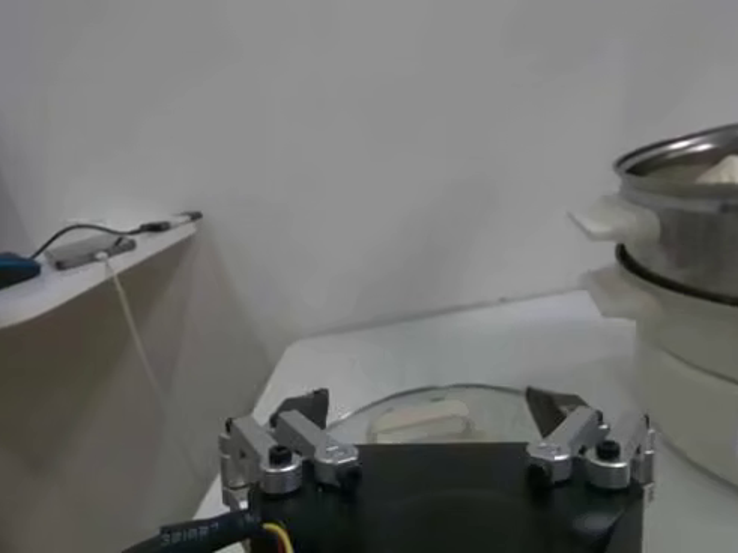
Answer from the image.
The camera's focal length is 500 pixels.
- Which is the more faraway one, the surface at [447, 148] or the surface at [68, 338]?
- the surface at [68, 338]
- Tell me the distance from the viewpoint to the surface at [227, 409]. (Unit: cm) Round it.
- 85 centimeters
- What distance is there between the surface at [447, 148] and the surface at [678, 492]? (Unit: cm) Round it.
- 49 centimeters
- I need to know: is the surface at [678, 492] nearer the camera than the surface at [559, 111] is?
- yes
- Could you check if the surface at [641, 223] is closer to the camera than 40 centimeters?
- yes
